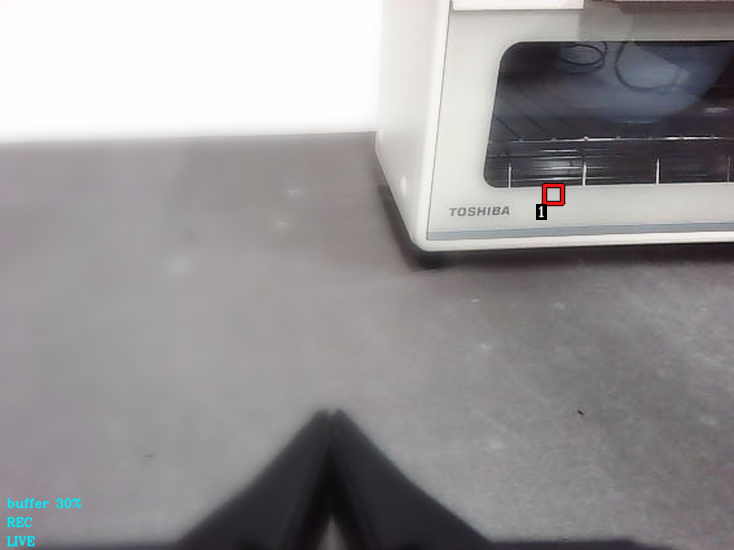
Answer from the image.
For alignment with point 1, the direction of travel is right.
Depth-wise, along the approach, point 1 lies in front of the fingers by 0.286 meters.
